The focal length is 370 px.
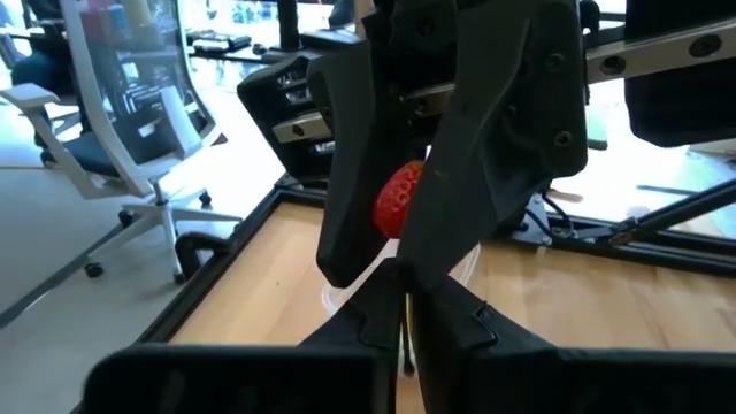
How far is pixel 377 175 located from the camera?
0.127m

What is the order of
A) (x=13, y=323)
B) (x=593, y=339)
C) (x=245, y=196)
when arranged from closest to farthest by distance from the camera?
(x=593, y=339), (x=13, y=323), (x=245, y=196)

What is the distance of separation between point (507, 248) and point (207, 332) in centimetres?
40.9

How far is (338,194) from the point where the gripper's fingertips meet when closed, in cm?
3.4

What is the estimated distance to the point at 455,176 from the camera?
3.90 inches

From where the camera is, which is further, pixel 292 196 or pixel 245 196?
pixel 245 196

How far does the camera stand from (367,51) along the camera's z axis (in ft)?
0.462

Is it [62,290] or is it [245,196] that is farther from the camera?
[245,196]

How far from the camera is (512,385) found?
42 mm

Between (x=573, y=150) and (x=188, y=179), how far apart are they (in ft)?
7.523

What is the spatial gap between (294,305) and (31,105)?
1314mm

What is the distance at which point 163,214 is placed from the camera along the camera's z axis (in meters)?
1.755

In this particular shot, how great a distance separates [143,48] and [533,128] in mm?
1577

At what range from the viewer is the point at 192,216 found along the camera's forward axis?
1854 millimetres

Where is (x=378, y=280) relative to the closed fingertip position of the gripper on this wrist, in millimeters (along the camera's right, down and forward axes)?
(-8, -3, -22)

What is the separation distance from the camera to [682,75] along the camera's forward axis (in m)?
0.120

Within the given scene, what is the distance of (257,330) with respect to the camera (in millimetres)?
418

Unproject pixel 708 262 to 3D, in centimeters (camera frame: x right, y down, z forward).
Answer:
(45.7, 7.1, 49.8)

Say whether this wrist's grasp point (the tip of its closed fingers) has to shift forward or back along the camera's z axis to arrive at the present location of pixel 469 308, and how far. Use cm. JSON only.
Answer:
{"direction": "back", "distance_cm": 3.8}

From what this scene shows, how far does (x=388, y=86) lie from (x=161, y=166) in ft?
4.972

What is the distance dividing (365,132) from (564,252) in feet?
1.654

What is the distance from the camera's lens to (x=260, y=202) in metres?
0.590

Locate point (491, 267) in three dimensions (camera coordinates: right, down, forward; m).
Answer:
(0.165, 0.078, 0.509)

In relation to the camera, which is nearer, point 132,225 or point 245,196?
point 132,225

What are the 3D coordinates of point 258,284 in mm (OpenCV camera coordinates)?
(-145, 95, 476)

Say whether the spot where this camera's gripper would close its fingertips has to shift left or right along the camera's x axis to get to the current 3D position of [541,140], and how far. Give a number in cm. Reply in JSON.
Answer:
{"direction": "right", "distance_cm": 4.5}

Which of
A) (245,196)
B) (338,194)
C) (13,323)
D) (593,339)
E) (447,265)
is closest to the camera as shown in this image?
(447,265)
